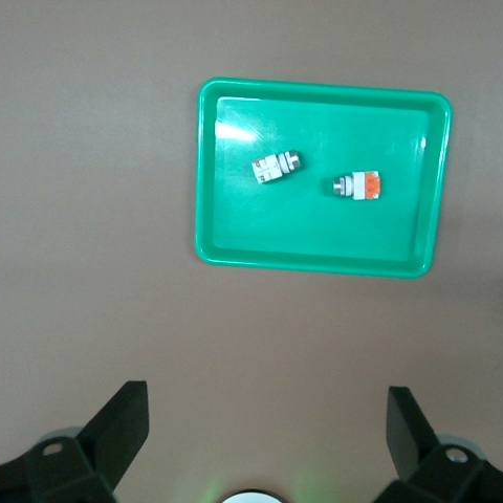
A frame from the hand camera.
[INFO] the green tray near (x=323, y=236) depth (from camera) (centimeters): 59.3
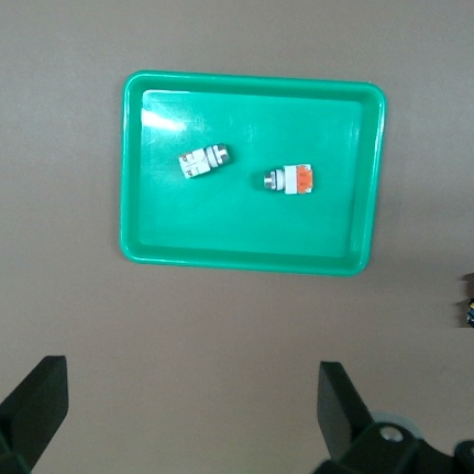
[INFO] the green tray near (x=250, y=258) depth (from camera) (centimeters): 59.0
